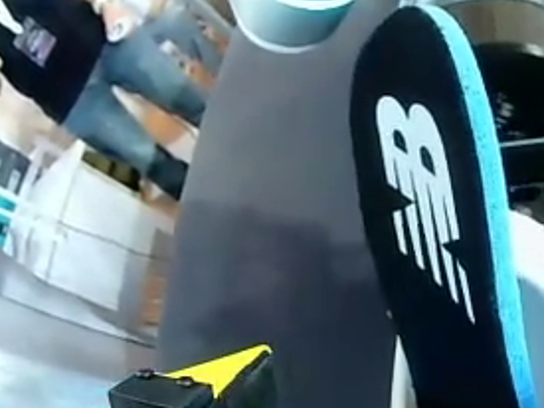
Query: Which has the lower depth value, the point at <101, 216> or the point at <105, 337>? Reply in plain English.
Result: It's the point at <105, 337>.
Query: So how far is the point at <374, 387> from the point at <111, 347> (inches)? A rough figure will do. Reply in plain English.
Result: Best guess: 23 inches.
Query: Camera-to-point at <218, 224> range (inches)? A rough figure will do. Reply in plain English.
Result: Estimated at 16 inches.
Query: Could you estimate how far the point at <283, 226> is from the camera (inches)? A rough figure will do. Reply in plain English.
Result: 13 inches from the camera.
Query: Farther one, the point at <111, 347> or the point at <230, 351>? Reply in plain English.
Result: The point at <111, 347>.
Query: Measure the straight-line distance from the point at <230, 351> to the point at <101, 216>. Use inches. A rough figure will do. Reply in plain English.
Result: Roughly 36 inches.
